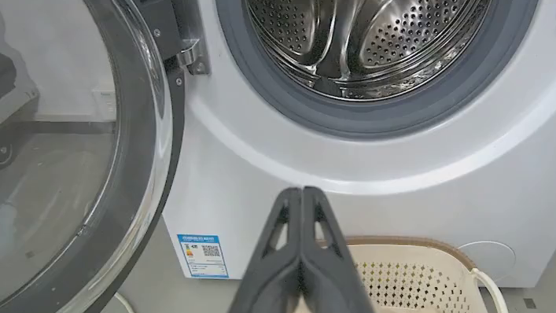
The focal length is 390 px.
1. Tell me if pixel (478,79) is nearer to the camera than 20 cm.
no
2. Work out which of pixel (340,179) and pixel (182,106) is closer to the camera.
pixel (182,106)
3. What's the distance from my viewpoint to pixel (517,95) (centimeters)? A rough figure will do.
44 cm
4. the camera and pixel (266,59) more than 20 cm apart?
yes
